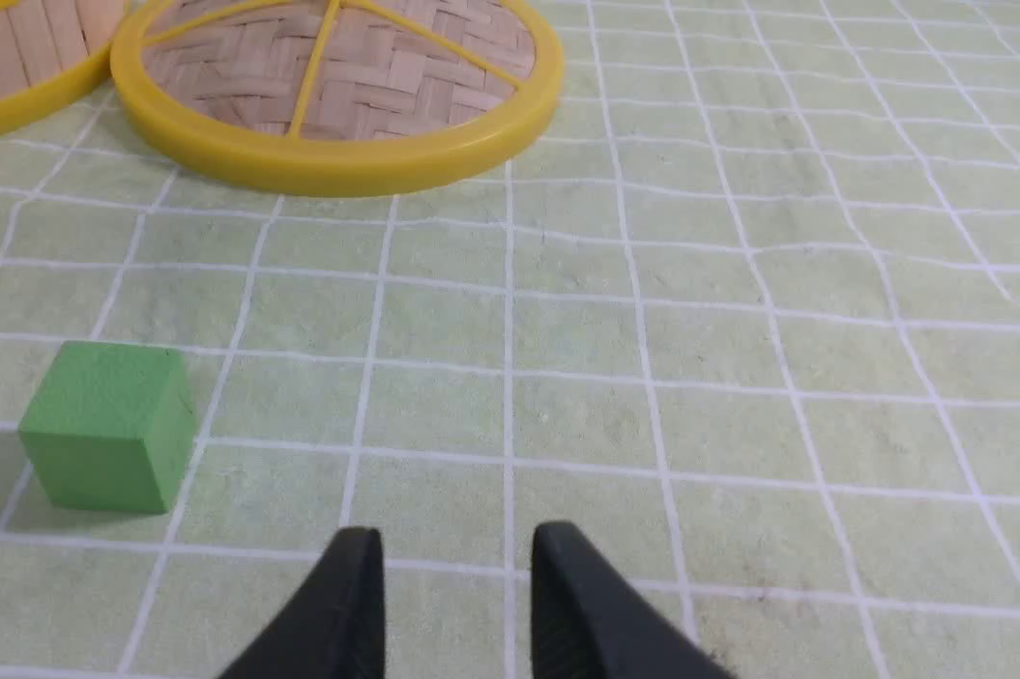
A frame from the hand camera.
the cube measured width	51 mm
